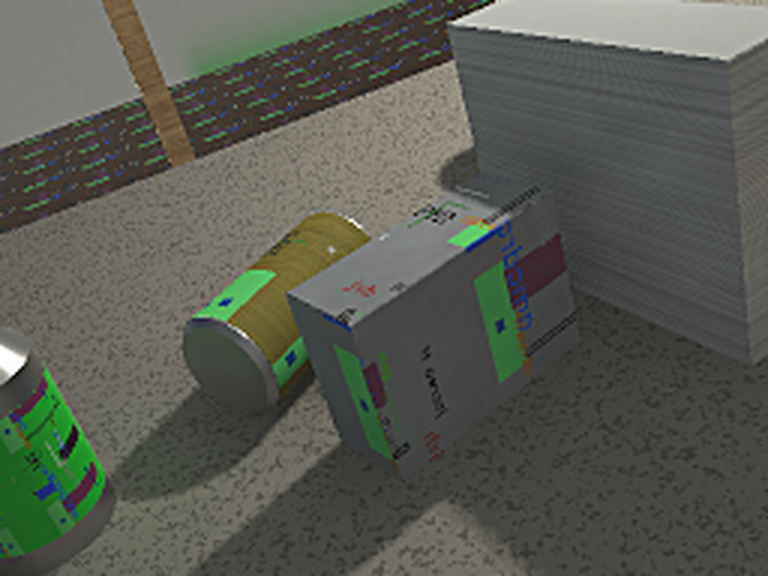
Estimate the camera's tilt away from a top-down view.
60 deg
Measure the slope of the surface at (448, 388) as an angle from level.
90 deg
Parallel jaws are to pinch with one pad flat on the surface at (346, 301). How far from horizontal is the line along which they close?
89 deg
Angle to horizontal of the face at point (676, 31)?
0 deg
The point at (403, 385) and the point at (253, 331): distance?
0.102 metres
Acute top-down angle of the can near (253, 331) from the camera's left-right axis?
59 deg
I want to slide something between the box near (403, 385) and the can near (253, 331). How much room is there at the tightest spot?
0.037 metres
